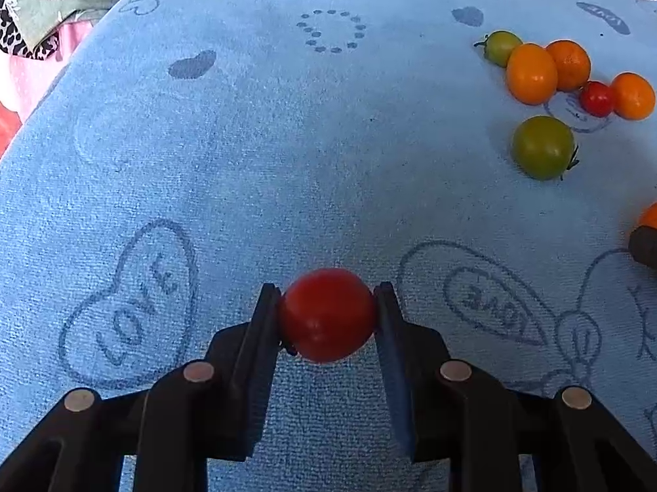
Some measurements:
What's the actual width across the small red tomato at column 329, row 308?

2.7 cm.

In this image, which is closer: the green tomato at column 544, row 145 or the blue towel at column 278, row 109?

The green tomato.

